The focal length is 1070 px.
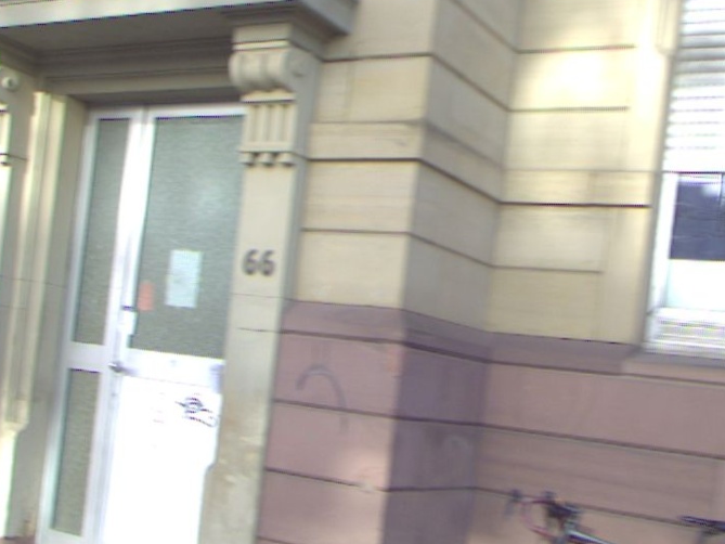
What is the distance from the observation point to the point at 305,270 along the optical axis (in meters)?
5.19

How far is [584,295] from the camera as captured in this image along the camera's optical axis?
17.7 feet

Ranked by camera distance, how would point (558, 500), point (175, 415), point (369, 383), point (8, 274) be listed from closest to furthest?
point (369, 383) < point (558, 500) < point (175, 415) < point (8, 274)

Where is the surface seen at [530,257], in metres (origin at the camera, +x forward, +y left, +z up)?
(5.56, -0.87, 0.06)

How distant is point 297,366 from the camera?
16.5 feet

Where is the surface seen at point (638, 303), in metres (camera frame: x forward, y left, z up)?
(5.27, -1.37, -0.15)

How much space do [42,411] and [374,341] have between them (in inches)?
97.6

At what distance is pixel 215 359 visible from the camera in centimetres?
567

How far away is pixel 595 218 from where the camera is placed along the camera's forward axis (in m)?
5.38

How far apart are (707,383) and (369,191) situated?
1.85 meters

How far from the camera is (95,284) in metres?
6.42

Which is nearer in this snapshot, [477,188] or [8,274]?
[477,188]

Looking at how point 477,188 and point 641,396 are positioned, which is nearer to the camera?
point 641,396

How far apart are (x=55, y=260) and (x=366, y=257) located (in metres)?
2.26

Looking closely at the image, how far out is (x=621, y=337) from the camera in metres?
5.24

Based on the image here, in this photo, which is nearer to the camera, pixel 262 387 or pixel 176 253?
pixel 262 387

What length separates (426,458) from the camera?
5.04m

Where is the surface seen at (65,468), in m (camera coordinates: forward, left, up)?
(6.27, 1.76, -1.12)

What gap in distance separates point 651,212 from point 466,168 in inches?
36.9

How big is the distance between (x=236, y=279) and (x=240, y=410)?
615 mm

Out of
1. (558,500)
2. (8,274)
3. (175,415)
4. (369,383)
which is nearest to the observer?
(369,383)

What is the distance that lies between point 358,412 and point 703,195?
6.67 ft

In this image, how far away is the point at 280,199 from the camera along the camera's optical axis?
5.20 m
